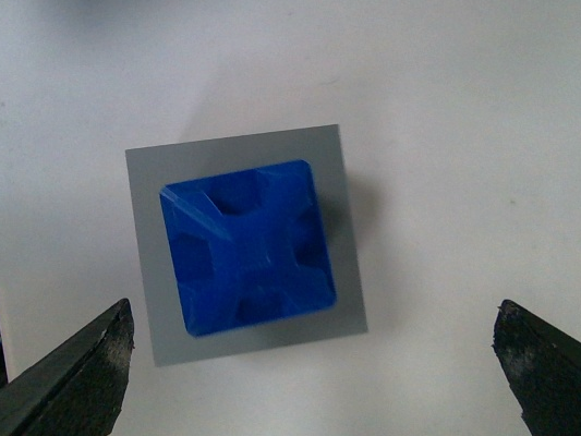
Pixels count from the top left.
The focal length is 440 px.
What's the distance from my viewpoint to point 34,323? 24.3cm
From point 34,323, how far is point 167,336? 12.1cm
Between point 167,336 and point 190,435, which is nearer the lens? point 167,336
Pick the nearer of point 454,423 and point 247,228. point 247,228
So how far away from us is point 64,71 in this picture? 25.4cm
